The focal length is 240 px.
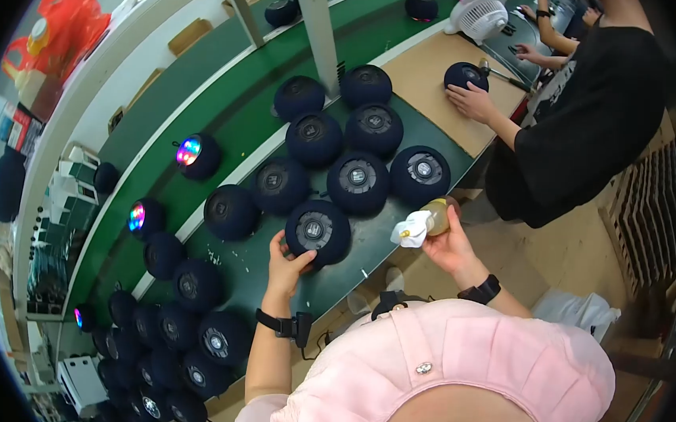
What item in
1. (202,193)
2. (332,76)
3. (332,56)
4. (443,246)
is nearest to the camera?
(443,246)

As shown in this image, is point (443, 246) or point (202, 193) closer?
point (443, 246)

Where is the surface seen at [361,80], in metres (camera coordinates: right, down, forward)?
(0.057, -0.327, 0.544)

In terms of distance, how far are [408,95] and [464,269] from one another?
48.4cm

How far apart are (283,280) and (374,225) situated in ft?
0.813

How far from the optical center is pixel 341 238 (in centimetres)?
53.2

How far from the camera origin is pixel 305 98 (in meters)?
0.579

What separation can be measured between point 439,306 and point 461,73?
1.968 feet

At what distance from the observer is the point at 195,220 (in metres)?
0.599

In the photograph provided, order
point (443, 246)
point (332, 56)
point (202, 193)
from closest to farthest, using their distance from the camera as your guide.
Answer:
point (443, 246), point (332, 56), point (202, 193)

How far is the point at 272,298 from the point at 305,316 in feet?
0.255

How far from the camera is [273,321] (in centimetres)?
37.9

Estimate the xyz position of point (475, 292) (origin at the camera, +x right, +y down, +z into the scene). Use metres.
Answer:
(0.221, 0.134, 0.334)

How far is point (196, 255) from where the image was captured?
587 mm

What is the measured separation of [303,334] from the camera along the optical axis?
1.358ft

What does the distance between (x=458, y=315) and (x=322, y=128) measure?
17.77 inches

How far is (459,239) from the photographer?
1.286 ft

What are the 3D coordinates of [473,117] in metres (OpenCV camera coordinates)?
(0.335, -0.232, 0.504)

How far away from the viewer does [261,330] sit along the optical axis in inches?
14.71

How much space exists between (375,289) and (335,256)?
792mm

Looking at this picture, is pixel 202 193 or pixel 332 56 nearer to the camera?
pixel 332 56

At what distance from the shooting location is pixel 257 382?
0.316 meters
